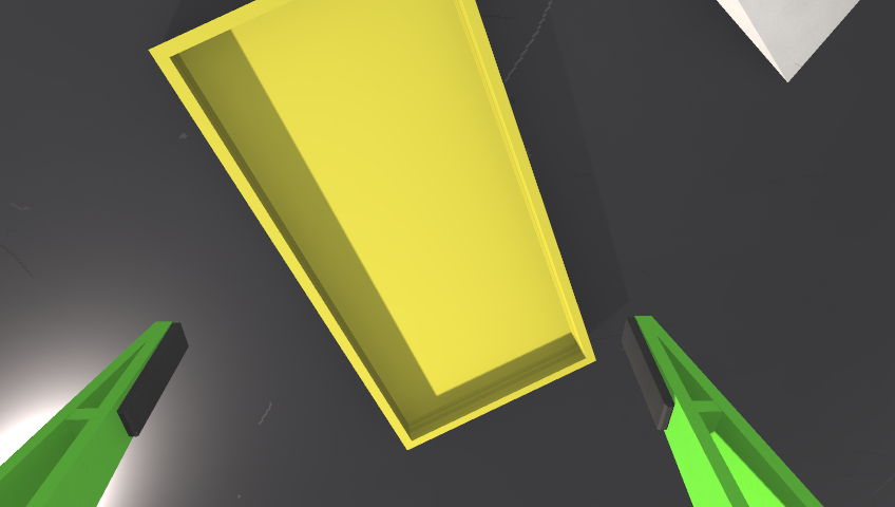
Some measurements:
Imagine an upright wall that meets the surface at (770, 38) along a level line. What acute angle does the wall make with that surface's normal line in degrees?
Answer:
13
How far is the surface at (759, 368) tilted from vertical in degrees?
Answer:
90
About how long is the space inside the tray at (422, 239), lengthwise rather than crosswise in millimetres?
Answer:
163
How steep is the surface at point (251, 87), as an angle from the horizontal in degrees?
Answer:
0
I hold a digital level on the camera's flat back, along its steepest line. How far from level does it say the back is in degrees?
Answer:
29
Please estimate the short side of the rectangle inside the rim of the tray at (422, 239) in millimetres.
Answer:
80
